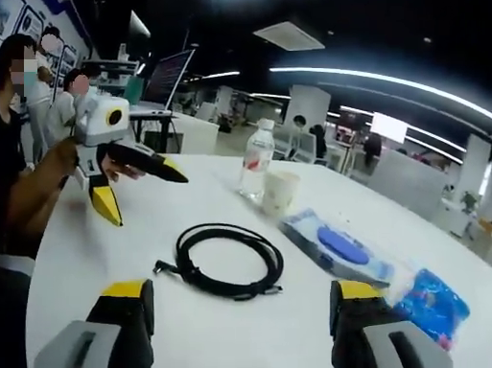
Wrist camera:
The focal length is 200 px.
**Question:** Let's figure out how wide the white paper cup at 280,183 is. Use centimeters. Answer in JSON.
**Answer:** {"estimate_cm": 5.6}

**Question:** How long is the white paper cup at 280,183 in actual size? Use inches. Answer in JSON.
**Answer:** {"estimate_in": 3.7}

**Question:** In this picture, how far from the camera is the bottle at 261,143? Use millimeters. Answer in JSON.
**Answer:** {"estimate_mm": 415}

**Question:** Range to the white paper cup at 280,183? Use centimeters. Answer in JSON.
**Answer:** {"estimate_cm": 35.9}

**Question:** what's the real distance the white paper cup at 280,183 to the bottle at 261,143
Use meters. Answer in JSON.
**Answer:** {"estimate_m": 0.107}

